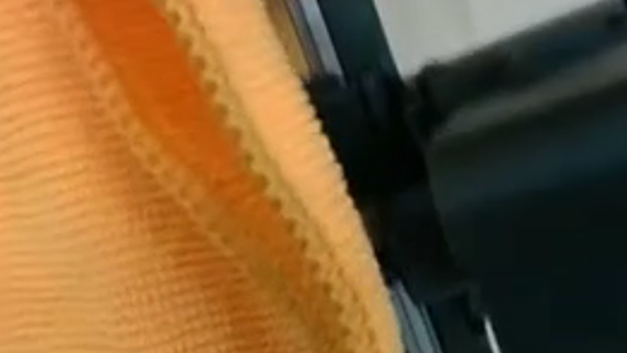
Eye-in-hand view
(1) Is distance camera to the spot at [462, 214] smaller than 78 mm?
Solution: no
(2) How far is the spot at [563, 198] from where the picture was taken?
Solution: It's roughly 113 mm from the lens.
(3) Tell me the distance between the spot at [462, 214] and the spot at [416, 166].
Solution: Close to 35 mm.
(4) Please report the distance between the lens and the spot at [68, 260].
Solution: The depth is 142 mm.
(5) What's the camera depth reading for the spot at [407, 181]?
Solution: About 153 mm.
